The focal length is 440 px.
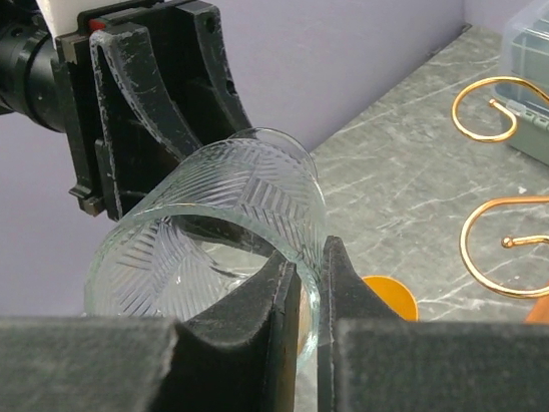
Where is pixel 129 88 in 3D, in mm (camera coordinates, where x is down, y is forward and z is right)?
(-48, 186, -59)

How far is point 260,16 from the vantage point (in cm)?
62.7

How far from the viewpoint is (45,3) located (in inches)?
7.27

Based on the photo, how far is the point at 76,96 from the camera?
0.199 m

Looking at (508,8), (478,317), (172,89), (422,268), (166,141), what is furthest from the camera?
(508,8)

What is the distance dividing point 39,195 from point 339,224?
0.418 m

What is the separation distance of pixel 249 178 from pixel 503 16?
811mm

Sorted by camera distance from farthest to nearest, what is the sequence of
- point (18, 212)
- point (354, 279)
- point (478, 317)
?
point (18, 212)
point (478, 317)
point (354, 279)

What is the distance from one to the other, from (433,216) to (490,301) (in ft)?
0.483

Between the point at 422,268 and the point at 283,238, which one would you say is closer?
the point at 283,238

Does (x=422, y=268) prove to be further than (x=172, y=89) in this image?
Yes

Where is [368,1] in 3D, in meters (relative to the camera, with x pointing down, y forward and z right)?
(-0.342, 0.700, 0.157)

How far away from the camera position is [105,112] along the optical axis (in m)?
0.197

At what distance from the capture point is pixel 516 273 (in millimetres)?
514

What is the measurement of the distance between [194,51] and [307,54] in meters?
0.521

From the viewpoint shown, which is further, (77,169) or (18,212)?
(18,212)

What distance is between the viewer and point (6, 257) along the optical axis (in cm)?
65.2

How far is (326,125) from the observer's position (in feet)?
2.636

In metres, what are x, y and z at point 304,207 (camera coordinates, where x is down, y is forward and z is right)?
(0.000, 0.147, 0.010)

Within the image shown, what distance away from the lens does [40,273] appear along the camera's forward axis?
2.272ft

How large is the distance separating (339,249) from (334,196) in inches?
22.84

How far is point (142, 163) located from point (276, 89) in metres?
0.522

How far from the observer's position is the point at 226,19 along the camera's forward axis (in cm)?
60.6
